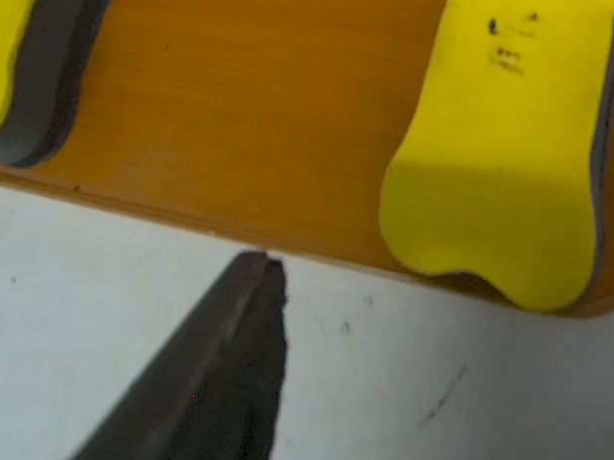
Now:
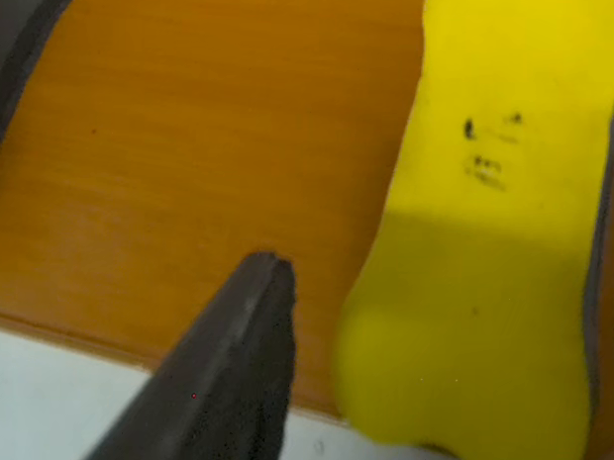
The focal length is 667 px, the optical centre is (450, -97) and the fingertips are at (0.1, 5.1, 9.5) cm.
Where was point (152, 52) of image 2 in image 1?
out of view
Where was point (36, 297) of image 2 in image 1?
[125, 182]
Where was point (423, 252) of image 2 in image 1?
[454, 125]
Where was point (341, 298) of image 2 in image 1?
[383, 170]
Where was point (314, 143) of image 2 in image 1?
[359, 53]
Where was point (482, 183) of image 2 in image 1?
[504, 69]
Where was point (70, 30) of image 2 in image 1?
out of view
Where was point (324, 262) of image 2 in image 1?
[369, 148]
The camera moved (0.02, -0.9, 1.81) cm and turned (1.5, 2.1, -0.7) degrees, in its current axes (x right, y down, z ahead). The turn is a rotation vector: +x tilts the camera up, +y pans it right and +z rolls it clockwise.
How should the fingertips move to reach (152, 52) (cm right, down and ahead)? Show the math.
Same point in image 1: out of view, so can't triangulate
Estimated depth ≈ 14.9 cm
Right of the camera ≈ -6.7 cm
Down from the camera ≈ 3.1 cm
From the fingertips = (right, down, depth) - fingertips = (-6.7, 3.1, 14.9) - (0.1, 5.1, 9.5) = (-6.8, -2.0, 5.4) cm
Would the fingertips close on that exact spot? no
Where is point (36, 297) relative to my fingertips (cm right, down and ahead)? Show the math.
Same point in image 1: (125, 182)
Lens distortion: small
Corrected for the turn = (125, 182) rotated by (-1.5, -2.1, 0.7) degrees = (87, 204)
Parallax in y = 204 - 297 = -93 px
Pixels from centre = 204 - (-97) = 301 px
Depth = (focal length · move down - pixels from centre · move ahead) / parallax = (667 · (-0.9) - 301 · 1.81) / (-93) = (-600.3 - 544.81) / (-93) = -1145.11 / (-93) = 12.3 cm
Right of the camera ≈ -7.7 cm
Down from the camera ≈ 6.8 cm
From the fingertips = (right, down, depth) - fingertips = (-7.7, 6.8, 12.3) - (0.1, 5.1, 9.5) = (-7.8, 1.7, 2.8) cm
Would the fingertips close on that exact spot? no
